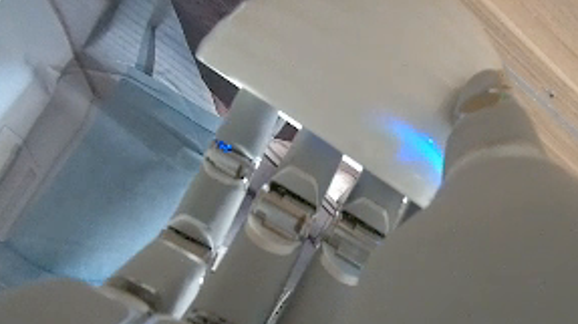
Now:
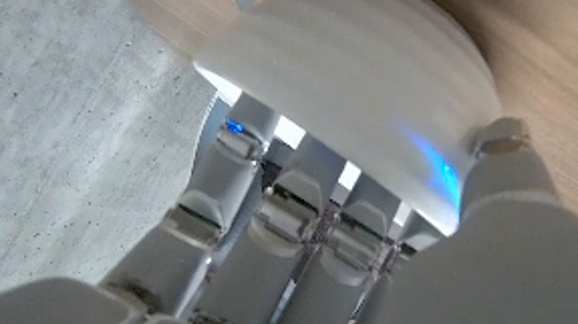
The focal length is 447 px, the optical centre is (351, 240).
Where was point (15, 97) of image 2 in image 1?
out of view
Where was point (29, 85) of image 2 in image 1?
out of view
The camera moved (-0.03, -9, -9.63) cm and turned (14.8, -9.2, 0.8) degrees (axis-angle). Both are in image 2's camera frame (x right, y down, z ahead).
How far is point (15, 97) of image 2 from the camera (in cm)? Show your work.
In image 1: out of view, so can't triangulate
Depth ~ 47.1 cm
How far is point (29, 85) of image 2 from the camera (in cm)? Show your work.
In image 1: out of view, so can't triangulate
Depth ~ 47.9 cm
